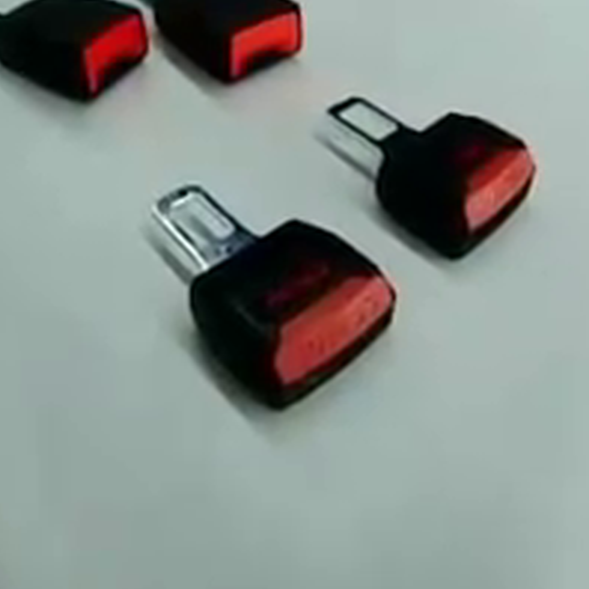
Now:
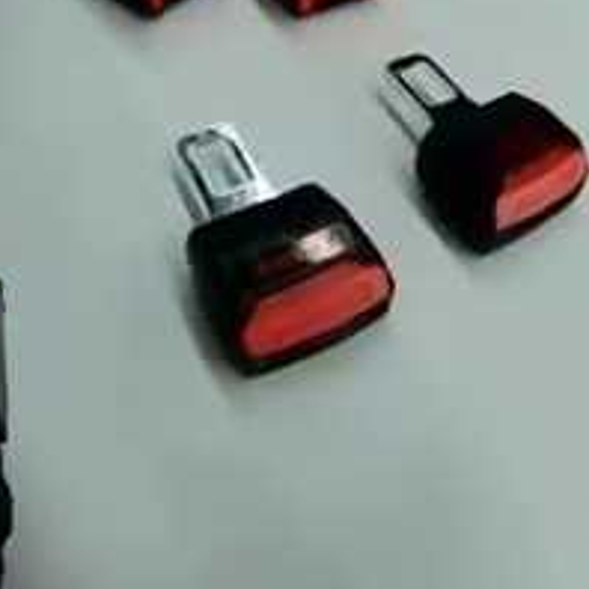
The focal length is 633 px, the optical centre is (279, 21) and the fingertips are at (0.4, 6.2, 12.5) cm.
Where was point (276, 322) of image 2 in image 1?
[301, 345]
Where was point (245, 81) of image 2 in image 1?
[192, 146]
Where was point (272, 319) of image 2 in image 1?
[297, 343]
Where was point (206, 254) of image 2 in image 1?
[212, 299]
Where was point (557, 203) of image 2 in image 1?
[513, 201]
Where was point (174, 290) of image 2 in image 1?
[182, 343]
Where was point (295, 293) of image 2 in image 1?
[312, 315]
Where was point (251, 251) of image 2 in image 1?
[258, 287]
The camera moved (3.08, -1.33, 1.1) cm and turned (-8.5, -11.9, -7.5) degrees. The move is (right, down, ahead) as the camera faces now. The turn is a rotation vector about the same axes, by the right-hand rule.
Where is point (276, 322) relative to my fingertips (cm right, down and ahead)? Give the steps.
Same point in image 1: (301, 345)
Lens distortion: noticeable, but triangulation still works here
Without the rotation = (301, 345) rotated by (8.5, 11.9, 7.5) degrees = (394, 248)
Disparity in x = 394 - 276 = 118 px
Pixels from centre = 394 - 279 = 115 px
Depth = (focal length · move right - pixels from centre · move ahead) / disparity = (633 · 3.08 - 115 · 1.1) / 118 = (1949.64 - 126.5) / 118 = 1823.14 / 118 = 15.5 cm
Right of the camera ≈ -0.1 cm
Down from the camera ≈ 8.1 cm
From the fingertips = (right, down, depth) - fingertips = (-0.1, 8.1, 15.5) - (0.4, 6.2, 12.5) = (-0.5, 1.9, 3.0) cm
Is that point where the fingertips would close? no
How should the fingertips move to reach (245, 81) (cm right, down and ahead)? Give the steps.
Same point in image 1: (192, 146)
Lens distortion: small
Without the rotation = (192, 146) rotated by (8.5, 11.9, 7.5) degrees = (315, 46)
Disparity in x = 315 - 245 = 70 px
Pixels from centre = 315 - 279 = 36 px
Depth = (focal length · move right - pixels from centre · move ahead) / disparity = (633 · 3.08 - 36 · 1.1) / 70 = (1949.64 - 39.6) / 70 = 1910.04 / 70 = 27.3 cm
Right of the camera = (x - centre x) · depth / focal length = (245 - 279) · 27.3 / 633 = -1.5 cm
Down from the camera = (y - centre y) · depth / focal length = (81 - 21) · 27.3 / 633 = 2.6 cm
From the fingertips = (right, down, depth) - fingertips = (-1.5, 2.6, 27.3) - (0.4, 6.2, 12.5) = (-1.9, -3.6, 14.8) cm
Is that point where the fingertips would close? no
